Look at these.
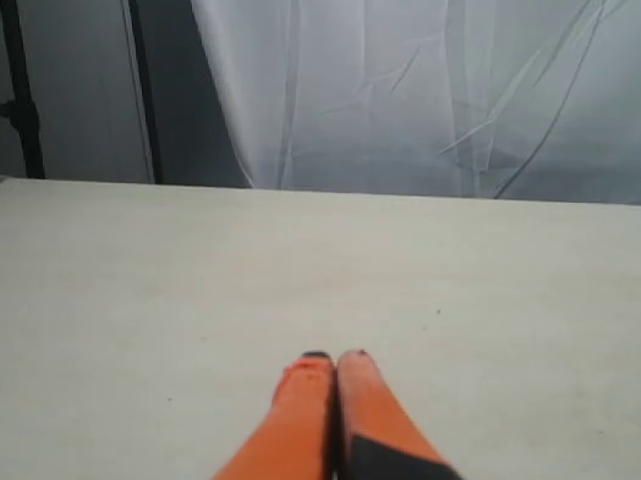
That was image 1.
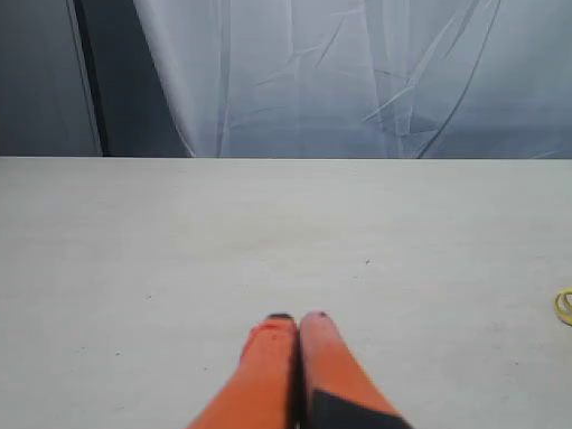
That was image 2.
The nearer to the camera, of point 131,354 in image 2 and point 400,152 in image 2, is point 131,354 in image 2.
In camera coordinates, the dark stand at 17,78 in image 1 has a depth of 70.8 centimeters.
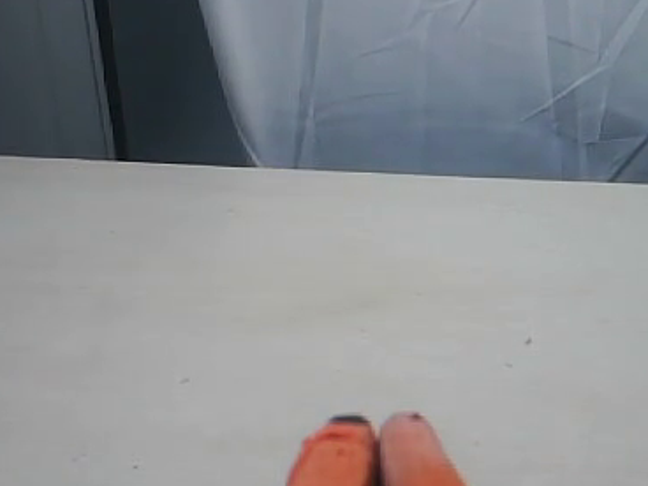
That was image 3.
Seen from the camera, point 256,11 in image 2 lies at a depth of 67.0 centimeters.
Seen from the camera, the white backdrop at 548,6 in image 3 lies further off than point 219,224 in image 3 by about 9.2 centimeters.
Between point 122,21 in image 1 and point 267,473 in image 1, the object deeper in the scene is point 122,21 in image 1.
